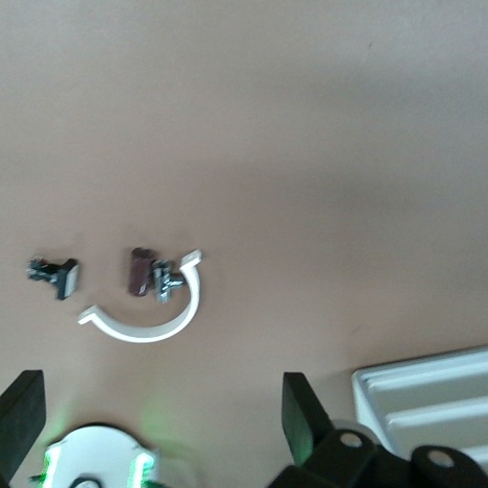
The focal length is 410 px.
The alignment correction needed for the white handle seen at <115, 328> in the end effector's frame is 10 cm to the left and 10 cm down.
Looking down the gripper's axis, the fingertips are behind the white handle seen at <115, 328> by 41 cm.
